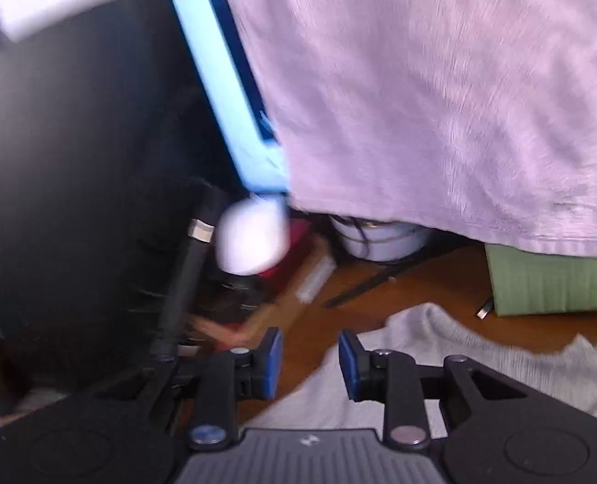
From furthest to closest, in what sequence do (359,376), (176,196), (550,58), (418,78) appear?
(176,196) > (418,78) > (550,58) > (359,376)

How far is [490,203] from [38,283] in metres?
0.384

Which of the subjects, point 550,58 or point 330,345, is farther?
point 330,345

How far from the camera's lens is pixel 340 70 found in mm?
223

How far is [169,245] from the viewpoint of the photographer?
0.355m

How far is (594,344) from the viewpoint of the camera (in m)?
0.199

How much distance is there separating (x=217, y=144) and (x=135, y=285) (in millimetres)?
176

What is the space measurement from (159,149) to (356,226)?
223 millimetres

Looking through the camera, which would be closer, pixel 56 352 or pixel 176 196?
pixel 56 352

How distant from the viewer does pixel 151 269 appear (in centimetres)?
34.1

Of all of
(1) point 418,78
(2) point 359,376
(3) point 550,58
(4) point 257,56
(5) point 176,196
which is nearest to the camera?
(2) point 359,376

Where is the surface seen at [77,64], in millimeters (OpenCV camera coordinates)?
(-221, -179, 256)

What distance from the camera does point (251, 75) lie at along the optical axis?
28.9cm

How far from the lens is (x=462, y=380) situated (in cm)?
7.2

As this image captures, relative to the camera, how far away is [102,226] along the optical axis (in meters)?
0.304

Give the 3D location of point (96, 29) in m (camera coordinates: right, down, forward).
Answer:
(-0.211, -0.222, 0.259)

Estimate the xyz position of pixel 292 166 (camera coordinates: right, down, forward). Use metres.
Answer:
(-0.005, -0.068, 0.305)

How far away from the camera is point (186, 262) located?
331 millimetres

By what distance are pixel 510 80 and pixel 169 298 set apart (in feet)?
1.105

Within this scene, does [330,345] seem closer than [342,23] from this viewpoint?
No

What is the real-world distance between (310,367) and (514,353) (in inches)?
7.28

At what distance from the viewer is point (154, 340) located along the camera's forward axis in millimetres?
331

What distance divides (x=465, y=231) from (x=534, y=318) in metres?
0.119
